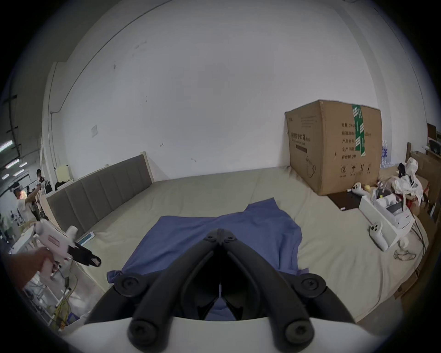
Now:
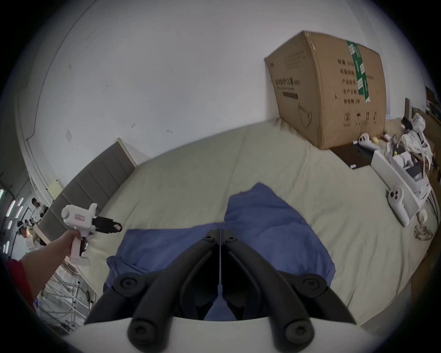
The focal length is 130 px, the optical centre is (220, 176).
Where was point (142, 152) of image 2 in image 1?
[163, 171]
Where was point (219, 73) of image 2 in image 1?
[246, 120]
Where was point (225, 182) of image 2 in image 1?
[241, 212]
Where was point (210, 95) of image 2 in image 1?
[235, 137]
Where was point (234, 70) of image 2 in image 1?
[259, 119]
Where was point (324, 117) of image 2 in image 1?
[324, 170]
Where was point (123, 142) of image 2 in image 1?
[147, 157]
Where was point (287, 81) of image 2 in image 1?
[300, 137]
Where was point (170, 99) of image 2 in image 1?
[201, 132]
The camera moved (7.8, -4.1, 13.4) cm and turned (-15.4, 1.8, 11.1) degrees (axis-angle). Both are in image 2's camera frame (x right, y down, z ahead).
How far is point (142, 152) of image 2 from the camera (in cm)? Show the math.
Match in image 1: (163, 171)
Lens distortion: too large to triangulate
Estimated depth ≈ 120.4 cm
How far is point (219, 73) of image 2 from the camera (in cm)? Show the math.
Match in image 1: (246, 120)
Lens distortion: too large to triangulate
Estimated depth ≈ 76.6 cm
